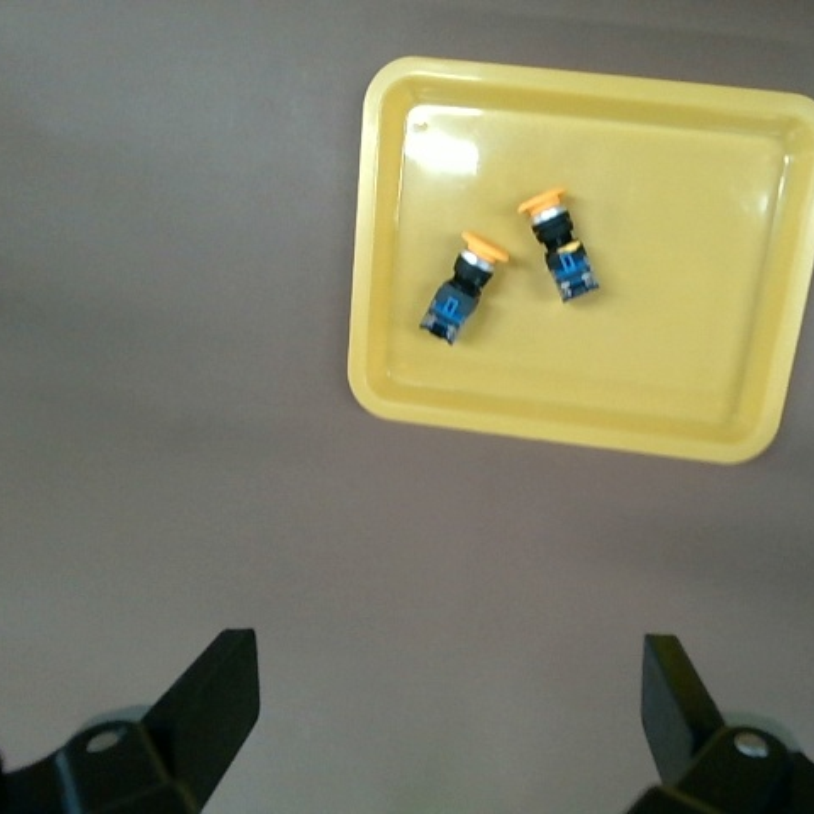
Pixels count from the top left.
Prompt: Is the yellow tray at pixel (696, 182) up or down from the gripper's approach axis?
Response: up

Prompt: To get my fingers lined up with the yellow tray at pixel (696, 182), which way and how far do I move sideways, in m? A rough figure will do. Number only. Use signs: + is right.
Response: 0.16

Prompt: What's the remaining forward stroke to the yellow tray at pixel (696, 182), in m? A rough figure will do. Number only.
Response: 0.35

